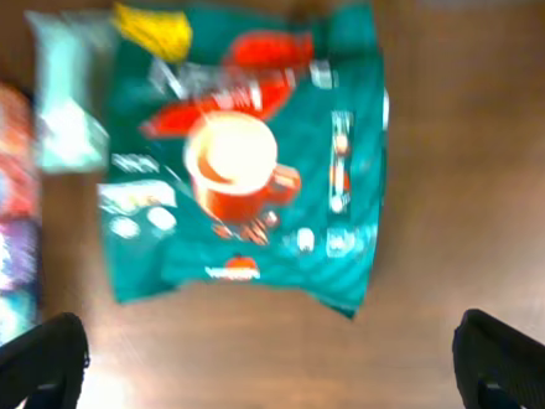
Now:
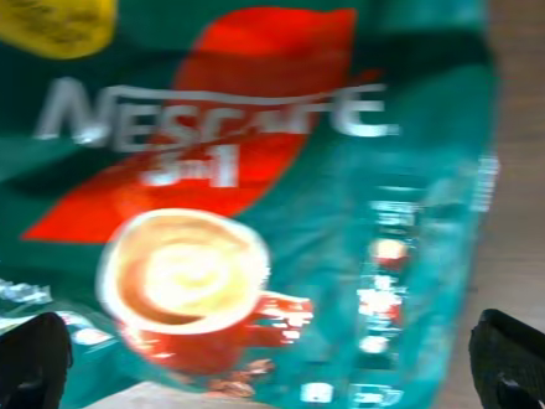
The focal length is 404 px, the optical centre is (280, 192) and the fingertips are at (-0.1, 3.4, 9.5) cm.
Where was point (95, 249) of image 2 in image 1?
[180, 139]
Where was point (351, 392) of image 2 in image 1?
[325, 239]
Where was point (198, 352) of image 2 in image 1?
[239, 206]
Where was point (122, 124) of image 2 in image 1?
[195, 81]
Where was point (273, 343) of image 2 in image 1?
[279, 202]
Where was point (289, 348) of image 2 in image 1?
[287, 207]
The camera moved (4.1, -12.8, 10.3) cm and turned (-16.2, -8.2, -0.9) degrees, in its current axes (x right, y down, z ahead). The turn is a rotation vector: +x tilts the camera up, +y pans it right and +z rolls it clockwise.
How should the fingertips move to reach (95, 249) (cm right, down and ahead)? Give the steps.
In image 1: (180, 139)
Lens distortion: small
Without the rotation = (180, 139) rotated by (16.2, 8.2, 0.9) degrees = (236, 17)
Parallax in y = 17 − 249 = -232 px
Pixels from centre = 17 − 192 = -175 px
Depth = (focal length × move down − pixels from centre × move ahead) ÷ parallax = (404 × (-12.8) − (-175) × 10.3) ÷ (-232) = (-5171.2 − (-1802.5)) ÷ (-232) = -3368.7 ÷ (-232) = 14.5 cm
Right of the camera = (x − centre x) × depth ÷ focal length = (95 − 280) × 14.5 ÷ 404 = -6.6 cm
Down from the camera = (y − centre y) × depth ÷ focal length = (249 − 192) × 14.5 ÷ 404 = 2.0 cm
From the fingertips = (right, down, depth) − fingertips = (-6.6, 2.0, 14.5) − (-0.1, 3.4, 9.5) = (-6.5, -1.4, 5.0) cm
Would the fingertips close on that exact spot? no
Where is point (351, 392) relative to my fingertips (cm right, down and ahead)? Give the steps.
In image 1: (325, 239)
Lens distortion: small
Without the rotation = (325, 239) rotated by (16.2, 8.2, 0.9) degrees = (386, 125)
Parallax in y = 125 − 392 = -267 px
Pixels from centre = 125 − 192 = -67 px
Depth = (focal length × move down − pixels from centre × move ahead) ÷ parallax = (404 × (-12.8) − (-67) × 10.3) ÷ (-267) = (-5171.2 − (-690.1)) ÷ (-267) = -4481.1 ÷ (-267) = 16.8 cm
Right of the camera = (x − centre x) × depth ÷ focal length = (351 − 280) × 16.8 ÷ 404 = 3.0 cm
Down from the camera = (y − centre y) × depth ÷ focal length = (392 − 192) × 16.8 ÷ 404 = 8.3 cm
From the fingertips = (right, down, depth) − fingertips = (3.0, 8.3, 16.8) − (-0.1, 3.4, 9.5) = (3.1, 4.9, 7.3) cm
Would the fingertips close on that exact spot? no
